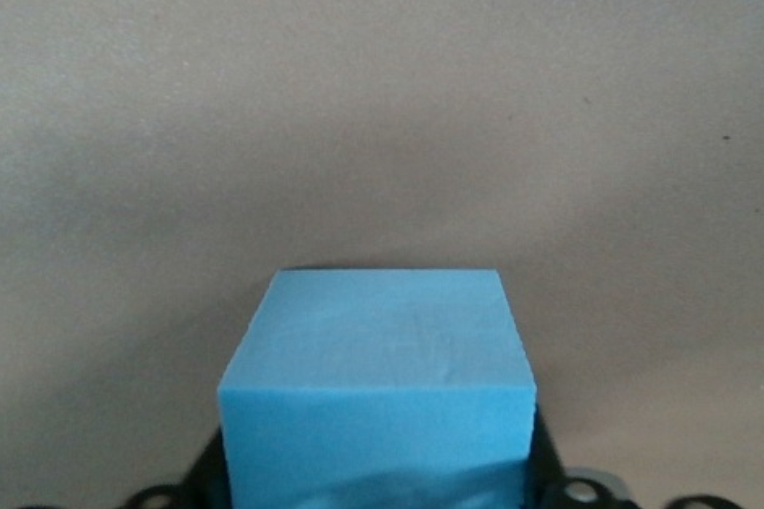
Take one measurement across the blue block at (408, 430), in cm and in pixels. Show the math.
Physical span ≈ 6.0 cm
Opposite edges: (223, 430), (531, 430)
Apparent span = 531 - 223 = 308 px
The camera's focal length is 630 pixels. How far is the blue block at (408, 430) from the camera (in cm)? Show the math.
Depth = focal length * physical span / apparent span = 630 * 6.0 / 308 = 12.3 cm
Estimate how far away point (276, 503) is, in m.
0.126
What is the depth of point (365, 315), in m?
0.145
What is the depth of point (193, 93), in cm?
15.8
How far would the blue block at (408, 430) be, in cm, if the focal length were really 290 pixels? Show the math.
Depth = focal length * physical span / apparent span = 290 * 6.0 / 308 = 5.6 cm
